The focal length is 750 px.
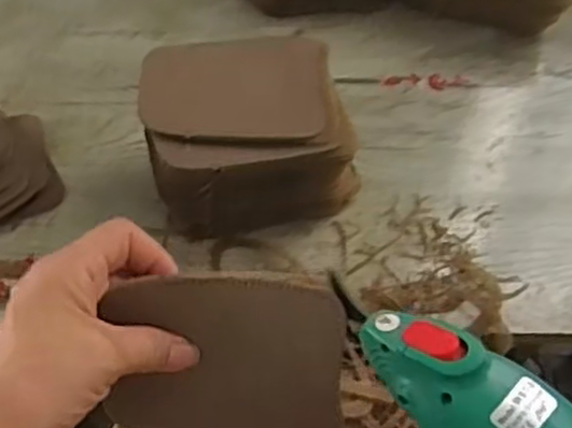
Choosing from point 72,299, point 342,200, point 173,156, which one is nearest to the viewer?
point 72,299

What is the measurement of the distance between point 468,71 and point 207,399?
391 millimetres

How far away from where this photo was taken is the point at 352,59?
63.0cm

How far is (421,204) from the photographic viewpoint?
1.793 feet

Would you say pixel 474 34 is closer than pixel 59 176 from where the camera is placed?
No

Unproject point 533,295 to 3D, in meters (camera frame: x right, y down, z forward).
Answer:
(0.165, 0.055, 0.515)

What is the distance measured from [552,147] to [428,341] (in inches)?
13.50

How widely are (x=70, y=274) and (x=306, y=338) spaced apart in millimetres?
107

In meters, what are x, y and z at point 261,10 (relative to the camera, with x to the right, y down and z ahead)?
(-0.022, -0.172, 0.650)

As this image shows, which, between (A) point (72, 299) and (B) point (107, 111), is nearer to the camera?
(A) point (72, 299)

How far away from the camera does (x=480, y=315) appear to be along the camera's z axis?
1.634 ft

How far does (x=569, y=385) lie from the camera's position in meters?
1.044

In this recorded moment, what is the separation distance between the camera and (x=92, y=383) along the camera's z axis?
0.296 m

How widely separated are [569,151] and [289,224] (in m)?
0.223

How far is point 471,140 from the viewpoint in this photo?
0.589m

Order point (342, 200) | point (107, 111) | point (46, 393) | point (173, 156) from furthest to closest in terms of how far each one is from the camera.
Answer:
1. point (107, 111)
2. point (342, 200)
3. point (173, 156)
4. point (46, 393)

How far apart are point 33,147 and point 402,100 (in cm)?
28.5

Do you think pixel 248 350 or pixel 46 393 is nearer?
pixel 46 393

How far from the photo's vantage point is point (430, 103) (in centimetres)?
60.8

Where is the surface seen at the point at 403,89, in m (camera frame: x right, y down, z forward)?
(0.092, -0.098, 0.615)

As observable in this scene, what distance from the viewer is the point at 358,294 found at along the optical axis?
1.643 ft

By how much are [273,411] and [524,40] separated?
43.4 cm

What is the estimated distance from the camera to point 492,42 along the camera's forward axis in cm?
65.0
